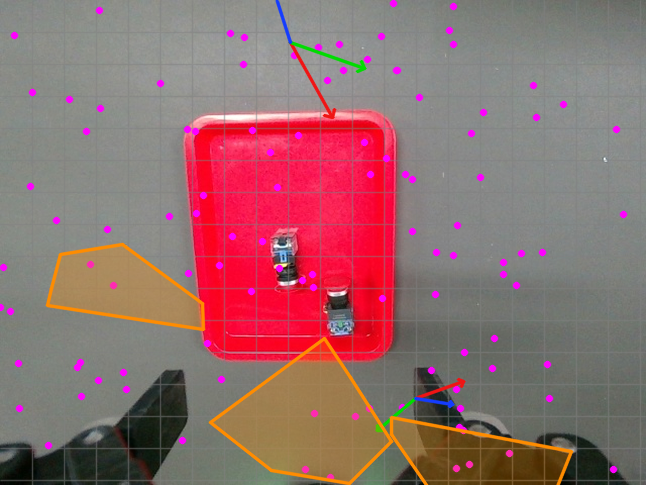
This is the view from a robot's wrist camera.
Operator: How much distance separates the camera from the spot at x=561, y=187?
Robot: 51.0 centimeters
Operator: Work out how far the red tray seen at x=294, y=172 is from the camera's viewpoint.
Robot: 51.9 centimeters
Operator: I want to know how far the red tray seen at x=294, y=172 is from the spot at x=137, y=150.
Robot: 21.2 centimeters
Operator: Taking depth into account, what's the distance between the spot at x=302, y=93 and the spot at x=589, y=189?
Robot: 39.5 centimeters
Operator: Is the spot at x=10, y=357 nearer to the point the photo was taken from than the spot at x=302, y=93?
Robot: No
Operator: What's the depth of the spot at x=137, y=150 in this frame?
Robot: 52.1 centimeters
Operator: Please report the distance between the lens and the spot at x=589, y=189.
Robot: 50.9 centimeters
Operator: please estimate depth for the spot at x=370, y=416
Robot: 59.3 centimeters
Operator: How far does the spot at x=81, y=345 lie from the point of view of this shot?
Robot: 58.7 centimeters
